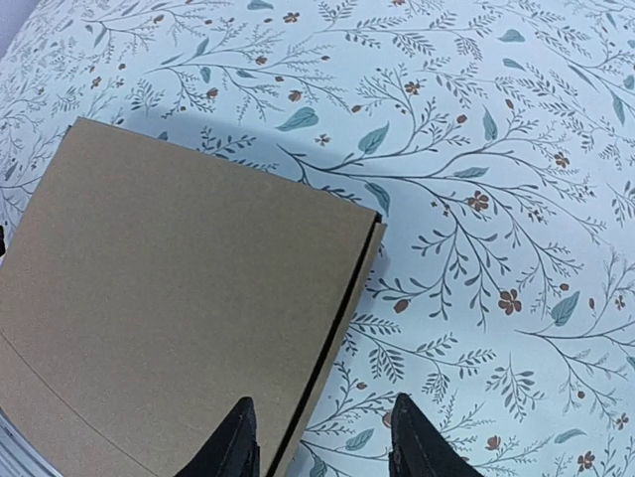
**From which side should air be blown at the box at x=180, y=282 to move it away from the photo's middle, right or left?**
right

**Is the box at x=180, y=282 closer to the left or right edge of the photo?**
left

